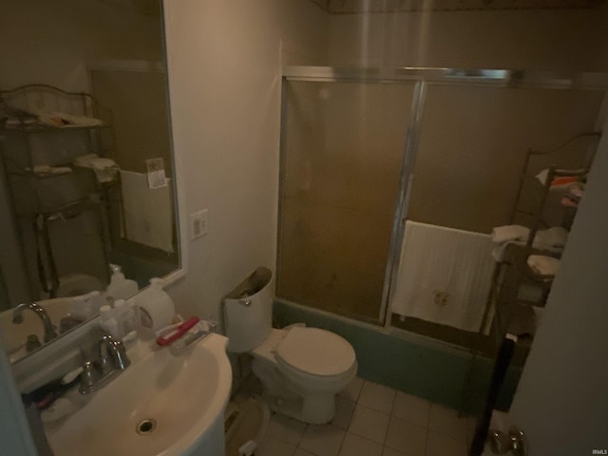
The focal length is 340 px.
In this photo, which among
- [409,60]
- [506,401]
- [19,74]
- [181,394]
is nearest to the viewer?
[19,74]

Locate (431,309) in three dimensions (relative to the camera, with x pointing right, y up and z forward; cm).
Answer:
(71, -45, 189)

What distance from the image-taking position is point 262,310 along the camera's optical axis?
5.84 feet

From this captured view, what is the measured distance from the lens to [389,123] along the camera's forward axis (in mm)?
1998

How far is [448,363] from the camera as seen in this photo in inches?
74.3

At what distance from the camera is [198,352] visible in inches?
44.7

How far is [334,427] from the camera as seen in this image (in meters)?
1.80

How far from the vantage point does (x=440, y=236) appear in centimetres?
175

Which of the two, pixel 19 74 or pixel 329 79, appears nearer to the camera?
pixel 19 74

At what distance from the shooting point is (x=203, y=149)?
139 centimetres

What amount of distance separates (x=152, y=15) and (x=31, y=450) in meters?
1.17

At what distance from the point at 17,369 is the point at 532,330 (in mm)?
1844

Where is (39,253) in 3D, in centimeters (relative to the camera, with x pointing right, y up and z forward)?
(-72, -7, 93)

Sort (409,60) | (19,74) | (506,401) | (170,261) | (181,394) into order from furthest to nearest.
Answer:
(409,60), (506,401), (170,261), (181,394), (19,74)

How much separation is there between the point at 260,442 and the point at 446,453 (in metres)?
0.93

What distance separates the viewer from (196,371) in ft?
3.66

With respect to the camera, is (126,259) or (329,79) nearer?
(126,259)

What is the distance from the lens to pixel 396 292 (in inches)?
77.0

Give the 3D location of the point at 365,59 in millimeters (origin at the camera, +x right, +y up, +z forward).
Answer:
(437, 1204, 2438)

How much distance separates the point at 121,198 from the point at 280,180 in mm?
1041

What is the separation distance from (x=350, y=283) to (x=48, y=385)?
5.80ft

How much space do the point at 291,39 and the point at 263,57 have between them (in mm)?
343

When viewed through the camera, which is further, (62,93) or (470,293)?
(470,293)
